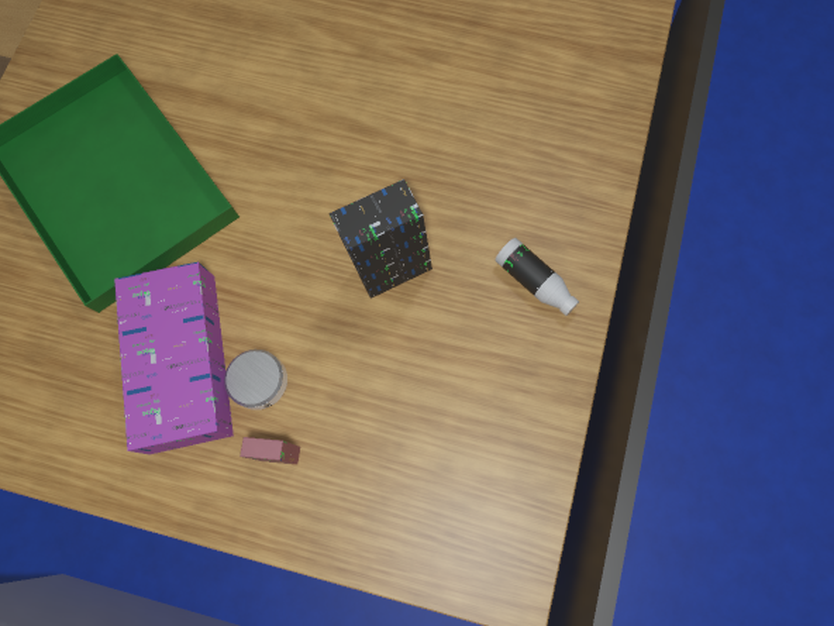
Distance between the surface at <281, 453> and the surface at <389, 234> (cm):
32.0
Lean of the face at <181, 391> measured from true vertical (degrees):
90
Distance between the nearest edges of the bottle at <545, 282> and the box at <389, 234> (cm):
9.8
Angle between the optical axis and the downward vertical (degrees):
16
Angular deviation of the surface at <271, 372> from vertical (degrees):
89
